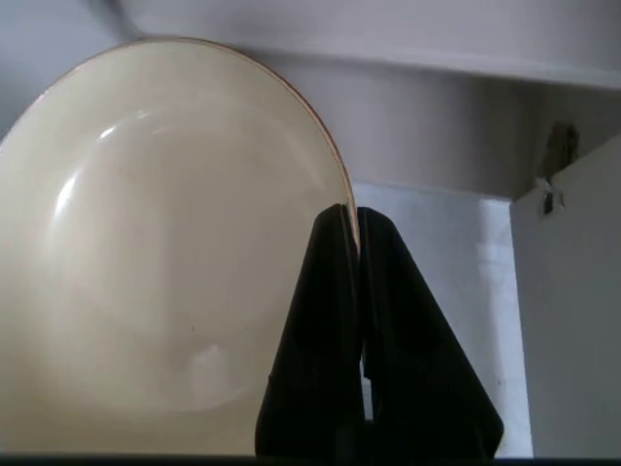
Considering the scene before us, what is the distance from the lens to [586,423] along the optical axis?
15.38 inches

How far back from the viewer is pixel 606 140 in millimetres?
369

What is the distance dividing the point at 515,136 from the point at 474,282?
227mm

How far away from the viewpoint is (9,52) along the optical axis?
34.3 centimetres

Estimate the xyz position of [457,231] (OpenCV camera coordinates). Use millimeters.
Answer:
(233, -3, 663)

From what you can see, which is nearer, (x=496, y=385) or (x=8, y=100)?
(x=8, y=100)

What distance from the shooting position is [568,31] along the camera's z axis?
28.1 centimetres

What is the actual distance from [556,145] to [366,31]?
281 mm

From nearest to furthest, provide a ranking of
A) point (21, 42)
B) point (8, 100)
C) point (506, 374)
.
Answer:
1. point (21, 42)
2. point (8, 100)
3. point (506, 374)

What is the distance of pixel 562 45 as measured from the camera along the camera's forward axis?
28.1cm

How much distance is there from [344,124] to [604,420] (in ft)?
1.450

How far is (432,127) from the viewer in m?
0.572

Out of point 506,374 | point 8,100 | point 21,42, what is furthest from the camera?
point 506,374

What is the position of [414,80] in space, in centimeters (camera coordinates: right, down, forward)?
(14.5, -21.2, 58.1)

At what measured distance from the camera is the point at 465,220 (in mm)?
664

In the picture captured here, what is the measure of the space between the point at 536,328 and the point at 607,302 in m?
0.148

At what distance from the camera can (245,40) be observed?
31.2 centimetres

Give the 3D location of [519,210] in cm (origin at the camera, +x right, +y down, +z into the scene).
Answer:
(26.8, -2.9, 53.1)

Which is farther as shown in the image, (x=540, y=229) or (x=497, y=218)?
(x=497, y=218)

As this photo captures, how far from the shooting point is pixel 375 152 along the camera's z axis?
57.9 centimetres

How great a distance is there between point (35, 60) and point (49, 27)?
68 mm

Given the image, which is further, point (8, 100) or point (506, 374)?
point (506, 374)

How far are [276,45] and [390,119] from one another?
0.302 m
